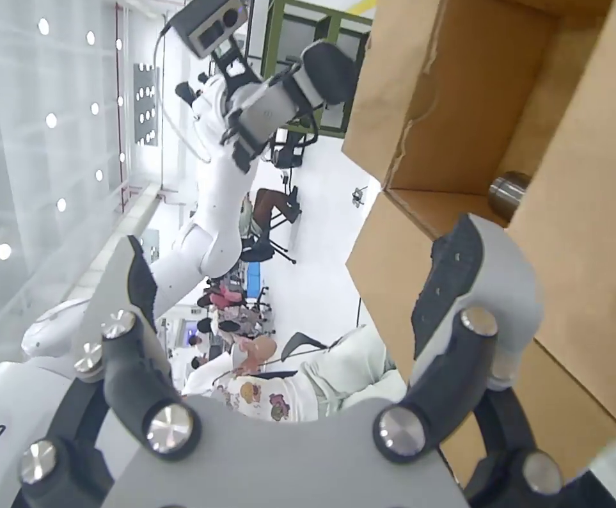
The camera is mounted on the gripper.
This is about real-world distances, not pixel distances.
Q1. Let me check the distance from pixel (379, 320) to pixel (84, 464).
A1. Roughly 0.32 m

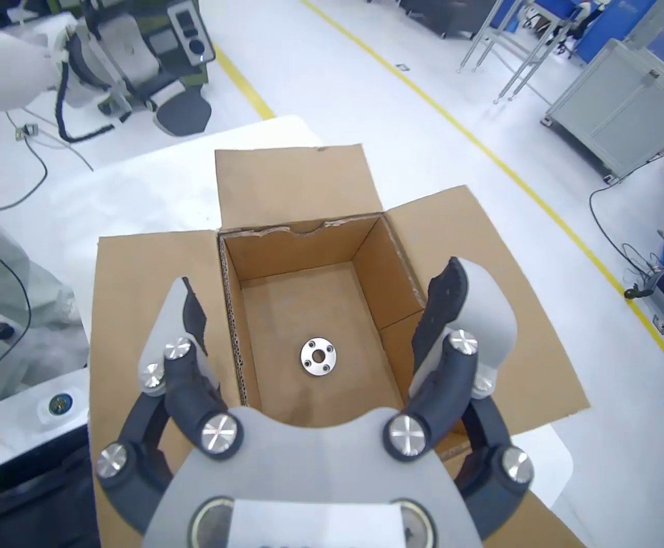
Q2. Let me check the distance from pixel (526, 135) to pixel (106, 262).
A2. Roughly 3.30 m

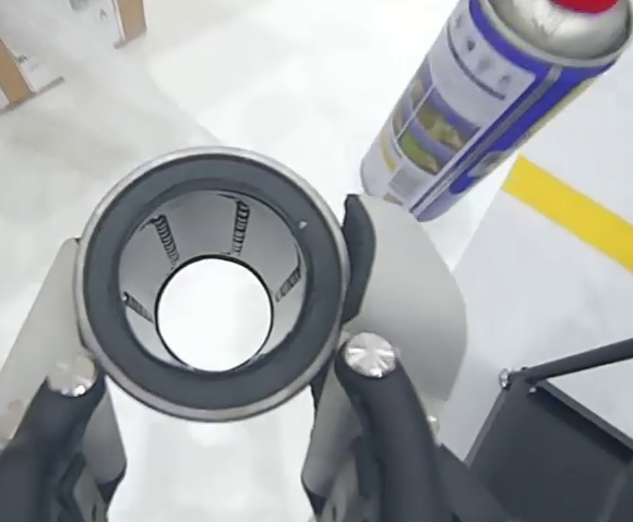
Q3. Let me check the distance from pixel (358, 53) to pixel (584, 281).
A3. Roughly 0.89 m

